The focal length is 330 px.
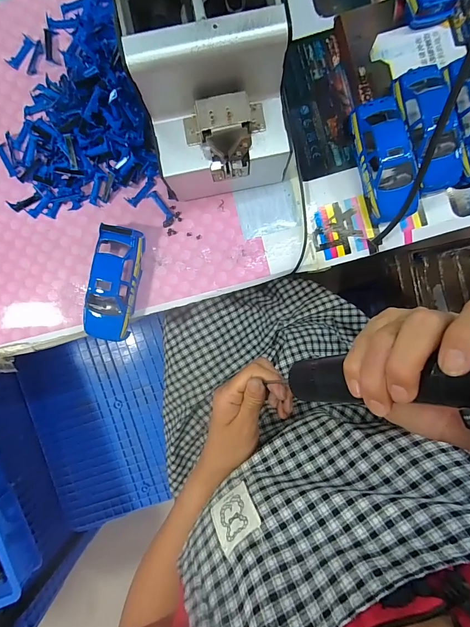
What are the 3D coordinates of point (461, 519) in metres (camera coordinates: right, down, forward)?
(0.143, 0.130, 0.206)

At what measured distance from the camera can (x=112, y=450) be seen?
2.875ft

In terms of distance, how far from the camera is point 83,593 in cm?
139.9

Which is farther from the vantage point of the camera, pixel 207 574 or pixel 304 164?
pixel 304 164

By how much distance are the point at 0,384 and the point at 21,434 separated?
0.469ft

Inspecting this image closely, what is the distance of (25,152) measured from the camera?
0.385 meters

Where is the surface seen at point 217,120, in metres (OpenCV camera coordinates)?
(-0.015, -0.164, 0.278)

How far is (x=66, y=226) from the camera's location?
393 mm

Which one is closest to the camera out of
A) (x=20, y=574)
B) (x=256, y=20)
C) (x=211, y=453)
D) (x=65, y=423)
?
(x=256, y=20)

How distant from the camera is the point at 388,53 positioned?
1.216 feet

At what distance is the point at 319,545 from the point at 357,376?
0.126 metres

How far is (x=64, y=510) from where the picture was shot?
873mm

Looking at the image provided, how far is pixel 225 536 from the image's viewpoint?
0.847ft

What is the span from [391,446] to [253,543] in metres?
0.129

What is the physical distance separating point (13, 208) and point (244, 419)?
359 millimetres

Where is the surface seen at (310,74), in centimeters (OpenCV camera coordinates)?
(8.7, -27.5, 37.5)

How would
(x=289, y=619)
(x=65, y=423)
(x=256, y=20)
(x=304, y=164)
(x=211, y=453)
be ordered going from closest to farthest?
(x=289, y=619)
(x=256, y=20)
(x=211, y=453)
(x=304, y=164)
(x=65, y=423)

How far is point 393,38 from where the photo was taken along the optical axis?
14.58 inches

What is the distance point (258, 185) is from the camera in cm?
38.2

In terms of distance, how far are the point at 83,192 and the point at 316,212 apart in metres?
0.275

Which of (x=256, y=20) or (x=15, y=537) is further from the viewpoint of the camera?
(x=15, y=537)

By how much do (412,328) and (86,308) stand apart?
0.333m

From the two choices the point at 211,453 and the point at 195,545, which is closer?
the point at 195,545
